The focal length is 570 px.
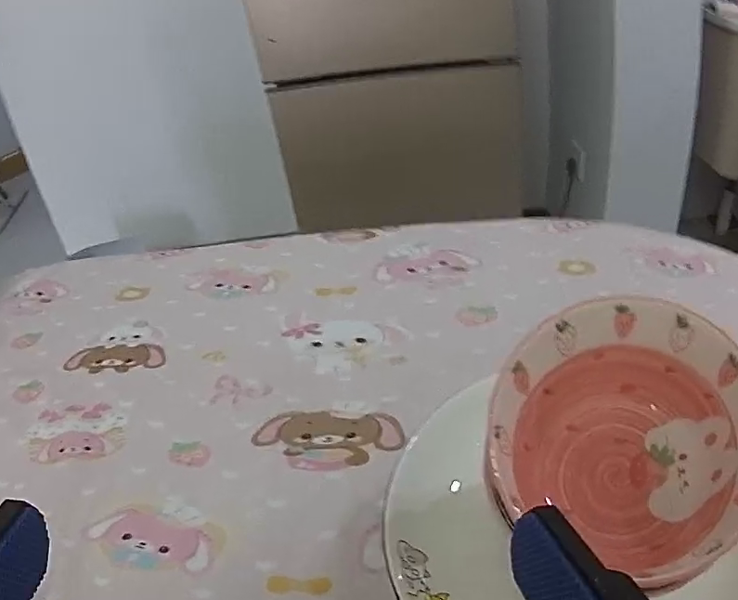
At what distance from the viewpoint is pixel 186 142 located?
65.87 inches

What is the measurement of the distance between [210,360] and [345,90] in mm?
811

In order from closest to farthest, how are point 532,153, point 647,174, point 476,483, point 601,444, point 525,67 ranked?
point 601,444 < point 476,483 < point 647,174 < point 525,67 < point 532,153

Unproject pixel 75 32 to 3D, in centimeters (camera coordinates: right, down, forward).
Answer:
(-83.5, -82.4, 140.7)

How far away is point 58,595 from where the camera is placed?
0.875 ft

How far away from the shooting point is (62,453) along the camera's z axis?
0.361 meters

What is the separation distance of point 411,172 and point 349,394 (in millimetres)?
886

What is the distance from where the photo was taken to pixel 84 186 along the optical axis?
1.736m

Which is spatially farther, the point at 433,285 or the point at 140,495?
the point at 433,285

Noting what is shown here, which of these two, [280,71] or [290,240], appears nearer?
[290,240]

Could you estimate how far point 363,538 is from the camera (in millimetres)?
299

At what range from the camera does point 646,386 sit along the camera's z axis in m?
0.249

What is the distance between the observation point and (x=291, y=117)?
1121mm

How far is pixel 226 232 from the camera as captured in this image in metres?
1.891

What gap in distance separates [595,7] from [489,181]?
516mm

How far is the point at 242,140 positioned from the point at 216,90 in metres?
0.182

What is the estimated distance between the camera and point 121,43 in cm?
144.9

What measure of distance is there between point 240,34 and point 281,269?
4.040 ft

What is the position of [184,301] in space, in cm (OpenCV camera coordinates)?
(-16.7, 0.0, 50.0)

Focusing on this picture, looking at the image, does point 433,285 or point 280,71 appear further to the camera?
point 280,71

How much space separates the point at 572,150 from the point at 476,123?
52.0 centimetres

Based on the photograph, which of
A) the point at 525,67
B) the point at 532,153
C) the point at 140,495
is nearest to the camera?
the point at 140,495

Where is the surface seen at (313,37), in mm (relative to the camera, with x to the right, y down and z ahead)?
(-91, -509, 1021)
